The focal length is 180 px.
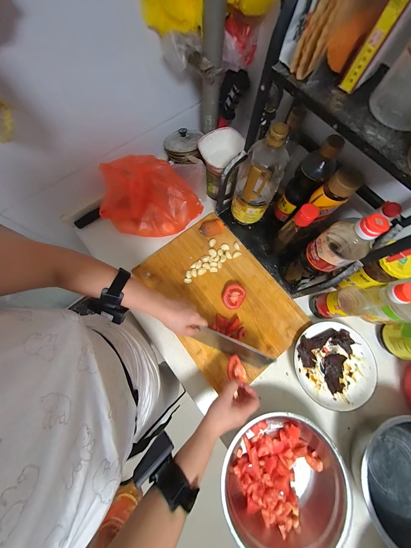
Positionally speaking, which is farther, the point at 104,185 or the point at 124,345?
the point at 104,185

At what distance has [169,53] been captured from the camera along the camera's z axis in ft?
1.293

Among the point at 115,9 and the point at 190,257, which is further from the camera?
the point at 190,257

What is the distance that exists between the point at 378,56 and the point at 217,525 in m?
2.031

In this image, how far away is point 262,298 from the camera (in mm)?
521

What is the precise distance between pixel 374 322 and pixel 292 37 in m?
0.617

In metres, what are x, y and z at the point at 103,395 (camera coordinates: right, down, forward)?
(-0.134, 0.160, 0.243)

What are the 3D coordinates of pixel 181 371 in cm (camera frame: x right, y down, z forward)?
(-6.2, 25.7, 48.8)

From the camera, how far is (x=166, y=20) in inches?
13.89

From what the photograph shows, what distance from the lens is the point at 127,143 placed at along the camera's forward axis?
20.91 inches

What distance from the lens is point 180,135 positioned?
1.668 ft

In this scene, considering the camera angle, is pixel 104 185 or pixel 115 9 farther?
pixel 104 185

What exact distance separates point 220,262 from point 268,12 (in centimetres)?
51.1

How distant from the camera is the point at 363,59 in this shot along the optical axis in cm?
23.0

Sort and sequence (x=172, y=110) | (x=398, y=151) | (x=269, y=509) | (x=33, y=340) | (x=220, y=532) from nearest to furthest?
(x=33, y=340) → (x=398, y=151) → (x=269, y=509) → (x=172, y=110) → (x=220, y=532)

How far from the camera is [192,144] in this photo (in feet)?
1.626

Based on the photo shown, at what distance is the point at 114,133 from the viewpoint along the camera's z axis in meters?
0.512

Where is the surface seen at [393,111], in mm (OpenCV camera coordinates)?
(237, -205, 233)

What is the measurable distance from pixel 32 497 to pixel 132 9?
2.033 feet

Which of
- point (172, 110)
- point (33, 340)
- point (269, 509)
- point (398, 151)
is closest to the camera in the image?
point (33, 340)

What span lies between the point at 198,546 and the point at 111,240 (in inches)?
71.91

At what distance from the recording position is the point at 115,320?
1.203 ft

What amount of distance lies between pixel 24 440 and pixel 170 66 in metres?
0.677
